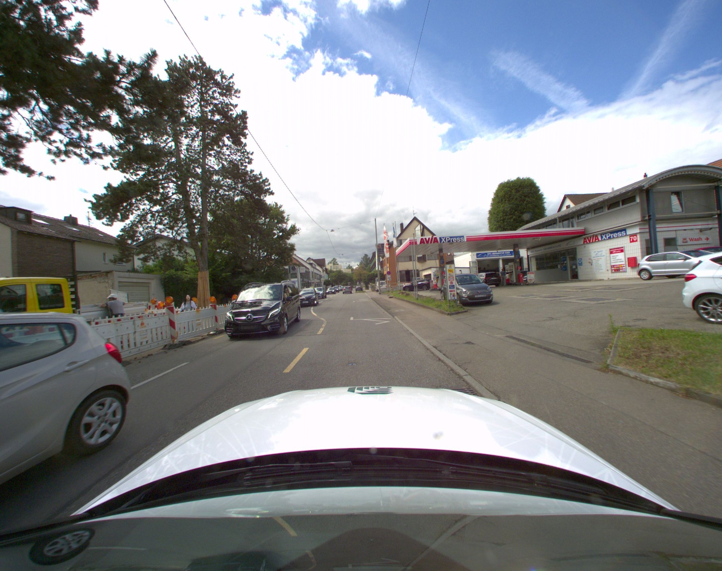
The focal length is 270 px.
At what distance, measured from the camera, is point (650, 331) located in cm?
508

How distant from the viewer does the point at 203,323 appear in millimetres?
9979

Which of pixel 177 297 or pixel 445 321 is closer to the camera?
pixel 445 321

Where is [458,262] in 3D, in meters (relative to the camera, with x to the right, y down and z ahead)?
(15.69, -3.61, 45.83)

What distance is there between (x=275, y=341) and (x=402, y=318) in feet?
18.4

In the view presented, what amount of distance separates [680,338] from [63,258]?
3738 centimetres

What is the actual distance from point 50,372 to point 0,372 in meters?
0.29

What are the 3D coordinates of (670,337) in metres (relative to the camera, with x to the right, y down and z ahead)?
(5.09, 0.88, 4.51)

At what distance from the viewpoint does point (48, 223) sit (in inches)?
1034

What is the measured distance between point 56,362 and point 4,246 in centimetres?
3112

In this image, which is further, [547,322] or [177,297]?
[177,297]

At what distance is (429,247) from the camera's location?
23.7 m

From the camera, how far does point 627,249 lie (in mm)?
18924

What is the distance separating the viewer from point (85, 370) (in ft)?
8.51

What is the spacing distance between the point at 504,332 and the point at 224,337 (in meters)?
9.12

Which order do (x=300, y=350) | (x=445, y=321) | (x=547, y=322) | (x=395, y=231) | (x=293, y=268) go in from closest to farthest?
(x=300, y=350) → (x=547, y=322) → (x=445, y=321) → (x=395, y=231) → (x=293, y=268)

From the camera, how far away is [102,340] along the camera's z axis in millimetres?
2882

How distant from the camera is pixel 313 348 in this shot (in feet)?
23.0

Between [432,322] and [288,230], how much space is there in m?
28.2

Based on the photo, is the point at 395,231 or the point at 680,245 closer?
the point at 680,245

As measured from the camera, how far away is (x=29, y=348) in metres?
2.89

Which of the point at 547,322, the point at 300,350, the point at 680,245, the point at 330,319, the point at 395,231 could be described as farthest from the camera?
the point at 395,231

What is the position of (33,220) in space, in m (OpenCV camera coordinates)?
(-28.95, -5.44, 23.50)
